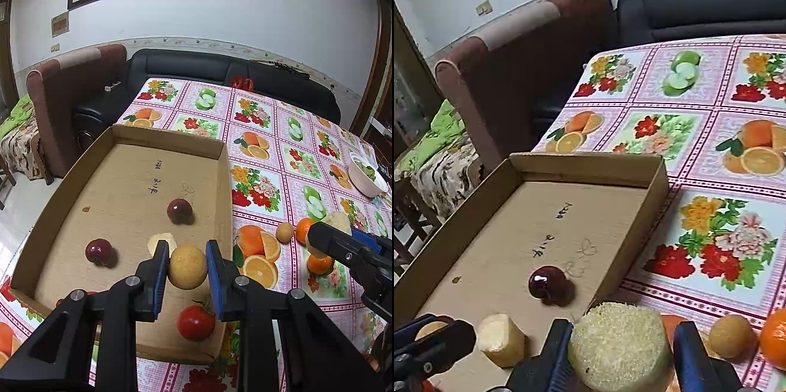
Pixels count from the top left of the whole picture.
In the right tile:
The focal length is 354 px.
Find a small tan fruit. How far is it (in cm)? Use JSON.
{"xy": [733, 336], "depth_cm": 19.3}
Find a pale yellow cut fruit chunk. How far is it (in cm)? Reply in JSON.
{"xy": [621, 352], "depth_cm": 10.7}
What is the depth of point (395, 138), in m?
2.589
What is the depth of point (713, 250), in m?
0.268
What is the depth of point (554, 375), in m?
0.092
